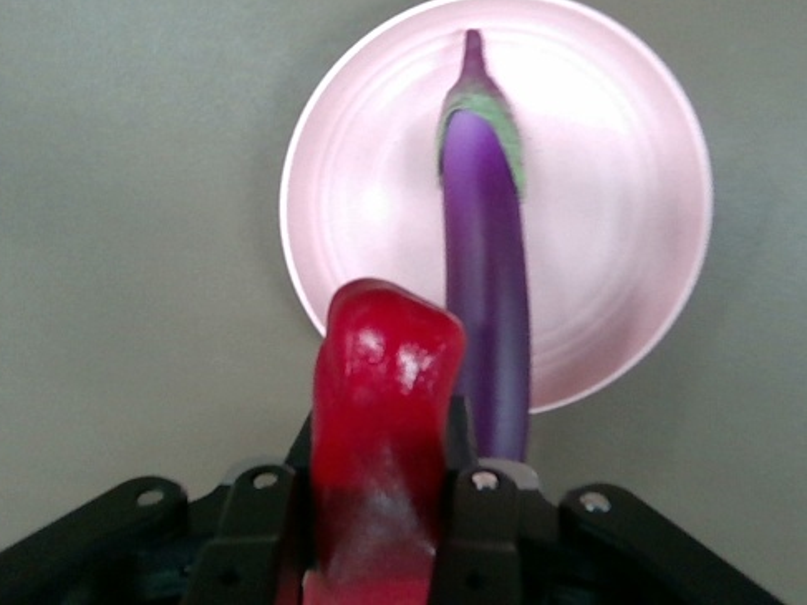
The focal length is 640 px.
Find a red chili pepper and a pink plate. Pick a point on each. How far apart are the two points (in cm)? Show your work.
Red chili pepper: pixel (390, 355), depth ≈ 11.0 cm
Pink plate: pixel (618, 186), depth ≈ 31.6 cm
Difference across the image ≈ 10.6 cm
Depth difference = 31.6 − 11.0 = 20.6 cm
Distance = √(difference across the image² + depth difference²) = √(10.6² + 20.6²) = 23.2 cm
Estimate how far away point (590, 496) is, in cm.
11.0
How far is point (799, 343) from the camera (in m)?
0.339
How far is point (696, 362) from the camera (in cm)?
33.8
